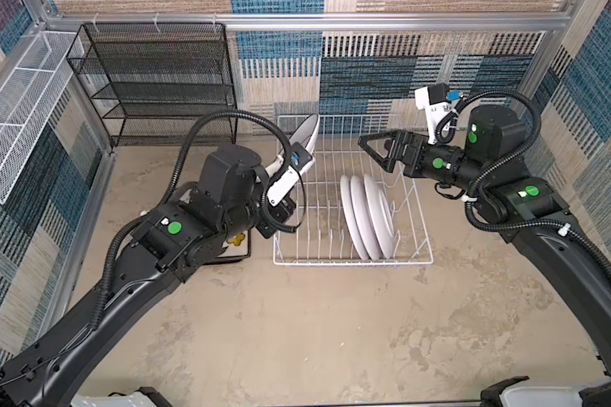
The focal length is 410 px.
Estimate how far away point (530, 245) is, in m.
0.504
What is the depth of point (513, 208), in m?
0.510
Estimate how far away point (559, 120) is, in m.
1.014
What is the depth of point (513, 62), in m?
1.084
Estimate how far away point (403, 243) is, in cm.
100.7
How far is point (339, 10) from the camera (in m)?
0.964
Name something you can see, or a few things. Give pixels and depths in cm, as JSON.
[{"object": "black mesh shelf rack", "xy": [152, 83], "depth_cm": 111.7}]
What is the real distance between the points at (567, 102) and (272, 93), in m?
0.730
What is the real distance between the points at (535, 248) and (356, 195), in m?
0.411
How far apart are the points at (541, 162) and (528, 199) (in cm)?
70.3
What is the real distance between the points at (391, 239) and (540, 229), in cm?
41.9
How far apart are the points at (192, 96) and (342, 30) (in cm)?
44.5
